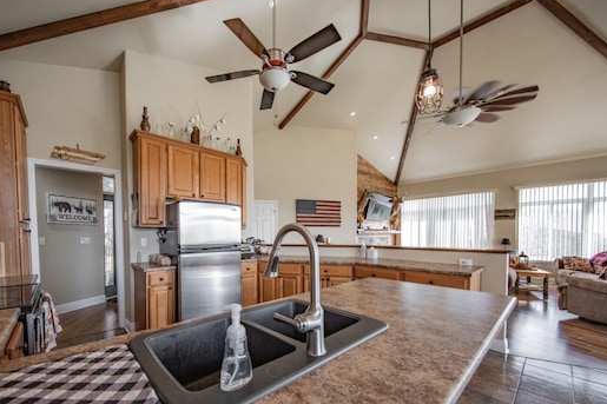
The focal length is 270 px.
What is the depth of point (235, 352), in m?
0.588
